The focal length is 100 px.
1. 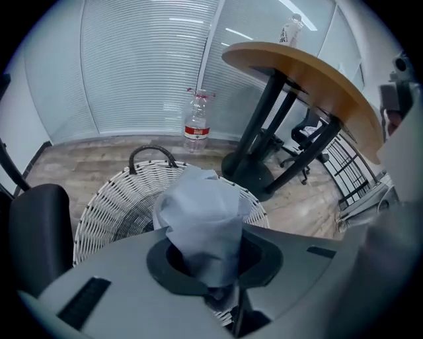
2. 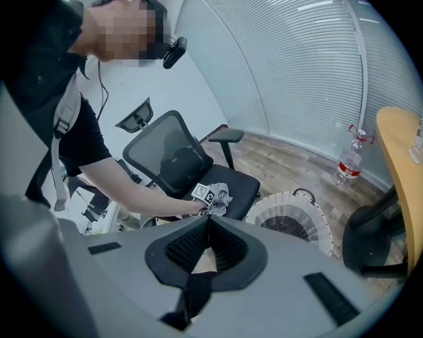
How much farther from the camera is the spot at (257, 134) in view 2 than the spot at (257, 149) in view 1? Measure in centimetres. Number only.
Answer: 63.8
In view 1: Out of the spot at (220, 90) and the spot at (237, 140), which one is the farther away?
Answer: spot at (237, 140)
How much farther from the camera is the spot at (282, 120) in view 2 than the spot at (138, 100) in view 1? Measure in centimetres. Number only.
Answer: 36.7
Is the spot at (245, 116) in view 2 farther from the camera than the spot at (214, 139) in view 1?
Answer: yes
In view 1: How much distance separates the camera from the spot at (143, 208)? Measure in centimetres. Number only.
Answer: 30.8
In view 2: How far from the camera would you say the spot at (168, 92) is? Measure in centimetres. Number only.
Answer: 162.0
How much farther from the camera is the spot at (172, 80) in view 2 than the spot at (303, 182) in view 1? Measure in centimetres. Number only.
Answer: 52.3
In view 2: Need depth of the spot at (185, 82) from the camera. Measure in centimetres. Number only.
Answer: 161.7
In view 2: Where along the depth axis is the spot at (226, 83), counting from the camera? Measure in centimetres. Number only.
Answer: 131.8
